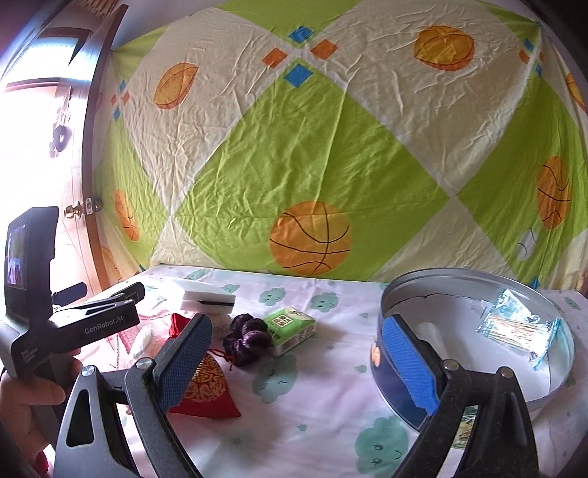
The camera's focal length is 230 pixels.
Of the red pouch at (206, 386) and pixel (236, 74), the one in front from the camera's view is the red pouch at (206, 386).
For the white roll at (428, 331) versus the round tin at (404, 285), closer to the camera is the white roll.
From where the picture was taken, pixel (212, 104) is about 34.9 cm away.
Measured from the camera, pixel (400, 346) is 9.2 cm away.
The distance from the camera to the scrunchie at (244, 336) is 21.7 cm.
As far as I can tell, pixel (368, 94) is 28.0 cm from the camera.
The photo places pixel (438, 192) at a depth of 30.8 cm.
